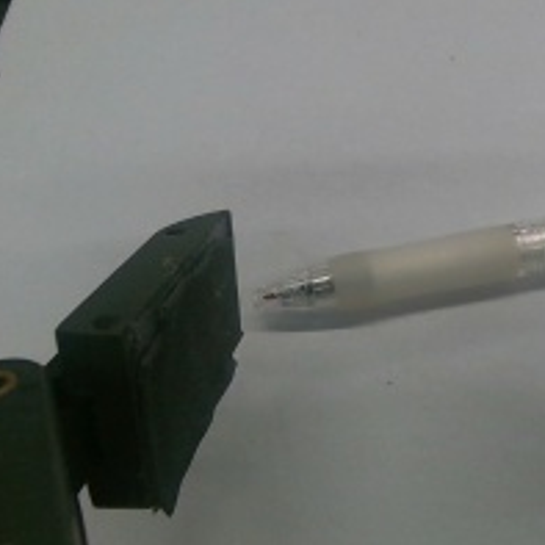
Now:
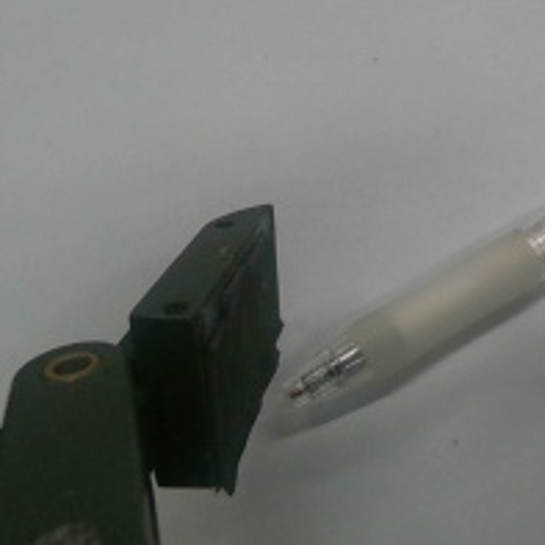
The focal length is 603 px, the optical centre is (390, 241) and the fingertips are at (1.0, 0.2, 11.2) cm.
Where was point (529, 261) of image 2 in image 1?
[510, 254]
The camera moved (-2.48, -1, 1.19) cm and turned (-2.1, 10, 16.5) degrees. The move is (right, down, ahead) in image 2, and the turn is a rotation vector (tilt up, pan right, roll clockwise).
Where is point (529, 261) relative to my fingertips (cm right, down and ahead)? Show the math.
Match in image 1: (510, 254)
Lens distortion: small
Without the rotation = (510, 254) rotated by (2.1, -10, -16.5) degrees = (400, 213)
Parallax in x = 400 - 529 = -129 px
Pixels from centre = 400 - 390 = 10 px
Depth = (focal length * move right - pixels from centre * move ahead) / parallax = (603 * (-2.48) - 10 * 1.19) / (-129) = (-1495.44 - 11.9) / (-129) = -1507.34 / (-129) = 11.7 cm
Right of the camera = (x - centre x) * depth / focal length = (529 - 390) * 11.7 / 603 = 2.7 cm
Down from the camera = (y - centre y) * depth / focal length = (261 - 241) * 11.7 / 603 = 0.4 cm
Offset = (right, down, depth) - fingertips = (2.7, 0.4, 11.7) - (1.0, 0.2, 11.2) = (1.7, 0.2, 0.5) cm
Between the fingers? yes
